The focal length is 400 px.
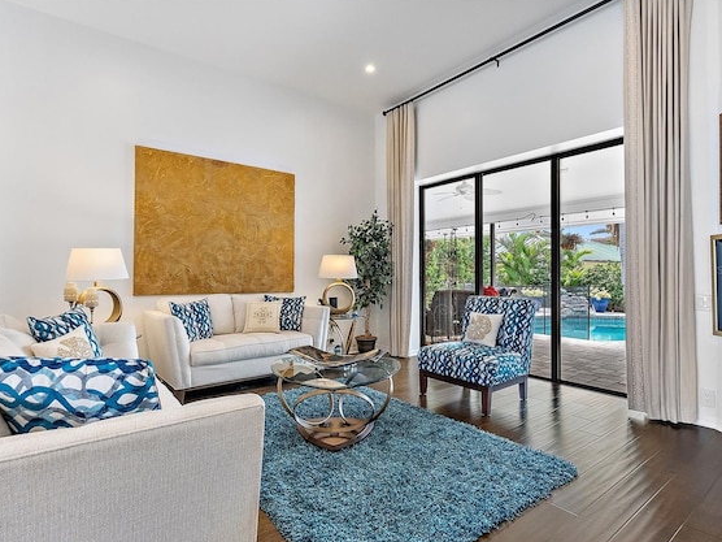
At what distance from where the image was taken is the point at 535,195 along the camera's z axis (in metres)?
4.42

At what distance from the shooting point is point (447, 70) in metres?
4.62

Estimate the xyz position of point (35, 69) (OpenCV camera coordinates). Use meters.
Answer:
(-2.89, -1.79, 3.48)

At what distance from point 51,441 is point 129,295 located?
3438 mm

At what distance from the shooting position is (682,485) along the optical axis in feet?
7.08

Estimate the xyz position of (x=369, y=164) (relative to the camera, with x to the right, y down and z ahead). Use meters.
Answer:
(0.11, -1.54, 5.84)

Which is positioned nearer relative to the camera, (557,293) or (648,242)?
(648,242)

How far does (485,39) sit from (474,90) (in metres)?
0.62

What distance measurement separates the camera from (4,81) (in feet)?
10.9

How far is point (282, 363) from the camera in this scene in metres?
2.90

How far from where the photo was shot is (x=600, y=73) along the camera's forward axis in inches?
140

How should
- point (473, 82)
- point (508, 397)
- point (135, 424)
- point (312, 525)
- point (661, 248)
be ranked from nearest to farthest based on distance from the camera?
1. point (135, 424)
2. point (312, 525)
3. point (661, 248)
4. point (508, 397)
5. point (473, 82)

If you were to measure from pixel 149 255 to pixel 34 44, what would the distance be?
81.2 inches

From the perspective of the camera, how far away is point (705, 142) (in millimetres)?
2936

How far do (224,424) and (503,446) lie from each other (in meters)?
2.01

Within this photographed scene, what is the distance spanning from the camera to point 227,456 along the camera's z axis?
1116mm

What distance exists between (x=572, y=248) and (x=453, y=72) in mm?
2355

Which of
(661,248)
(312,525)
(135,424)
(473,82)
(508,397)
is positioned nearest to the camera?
(135,424)

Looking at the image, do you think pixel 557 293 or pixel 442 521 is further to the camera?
pixel 557 293

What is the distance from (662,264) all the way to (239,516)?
3300 mm

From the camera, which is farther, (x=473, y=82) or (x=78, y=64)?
(x=473, y=82)

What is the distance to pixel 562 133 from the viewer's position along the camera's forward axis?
3.82m

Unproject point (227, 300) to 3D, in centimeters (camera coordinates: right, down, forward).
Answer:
(-145, 32, 433)
